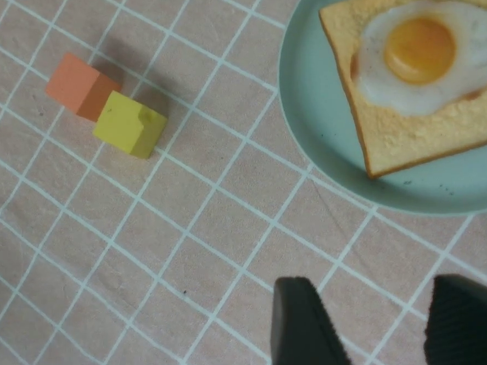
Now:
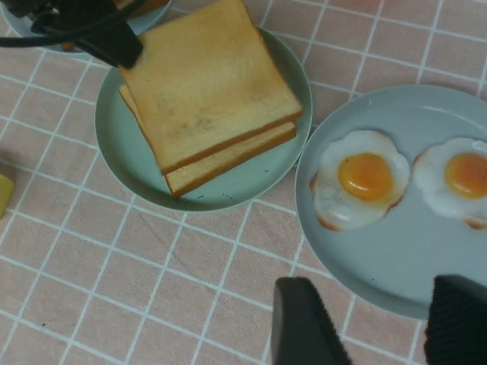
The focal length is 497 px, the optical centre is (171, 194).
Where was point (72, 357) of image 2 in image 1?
[213, 334]
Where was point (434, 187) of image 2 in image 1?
out of view
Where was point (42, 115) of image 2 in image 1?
[209, 31]
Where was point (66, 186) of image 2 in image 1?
[228, 134]
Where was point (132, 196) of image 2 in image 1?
[310, 163]
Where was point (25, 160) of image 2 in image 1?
[182, 90]
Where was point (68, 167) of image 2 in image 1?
[234, 108]
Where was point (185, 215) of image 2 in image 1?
[378, 202]
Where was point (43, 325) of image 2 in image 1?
[184, 292]
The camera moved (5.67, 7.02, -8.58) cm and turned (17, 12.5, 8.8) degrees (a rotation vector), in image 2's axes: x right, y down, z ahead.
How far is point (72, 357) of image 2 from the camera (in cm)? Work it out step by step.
In image 1: (213, 334)
Lens distortion: small
Without the rotation = (213, 334) rotated by (-17, -12.5, -8.8) degrees = (139, 513)
Parallax in y = 513 − 357 = 156 px
Pixels from centre = 513 − 194 = 319 px
Depth = (focal length × move down − pixels from centre × move ahead) / parallax = (497 × 7.02 − 319 × (-8.58)) / 156 = (3488.94 − (-2737.02)) / 156 = 6225.96 / 156 = 39.9 cm
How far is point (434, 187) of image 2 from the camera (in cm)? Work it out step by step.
In image 1: out of view, so can't triangulate
Estimated depth ≈ 38.6 cm
